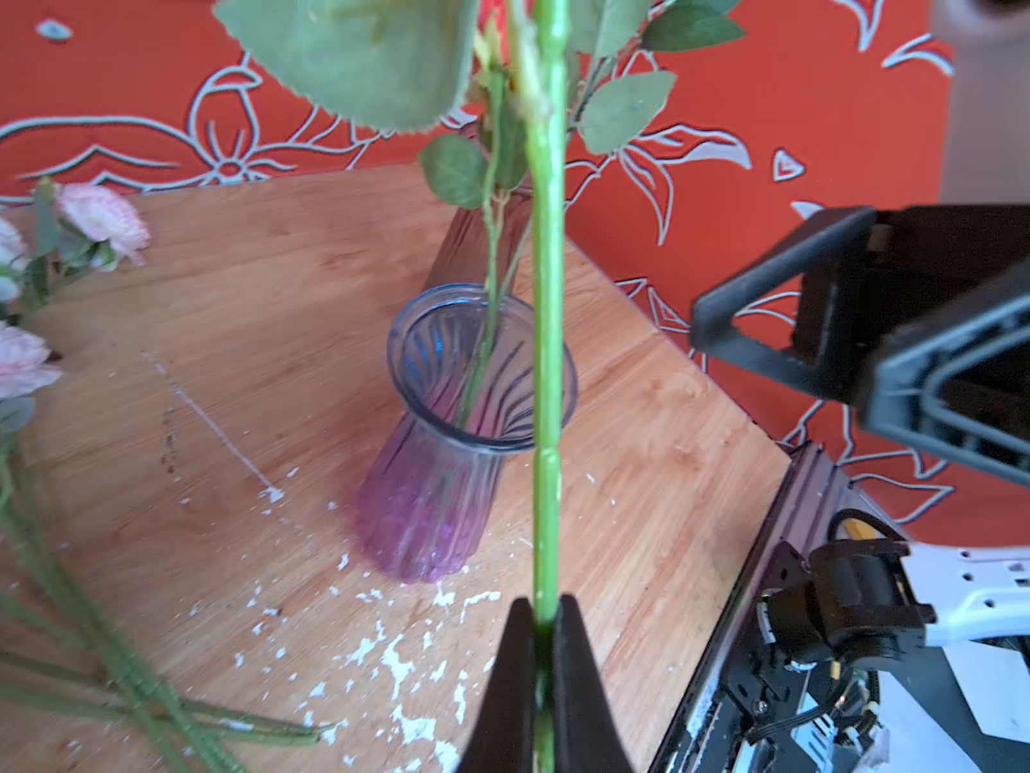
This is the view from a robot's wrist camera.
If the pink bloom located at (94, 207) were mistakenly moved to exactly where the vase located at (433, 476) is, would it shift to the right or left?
right
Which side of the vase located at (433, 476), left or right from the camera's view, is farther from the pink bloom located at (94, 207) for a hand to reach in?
right
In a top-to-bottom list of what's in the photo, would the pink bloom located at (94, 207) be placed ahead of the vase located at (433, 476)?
yes
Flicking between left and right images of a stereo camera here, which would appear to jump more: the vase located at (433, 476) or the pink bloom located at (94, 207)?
the vase
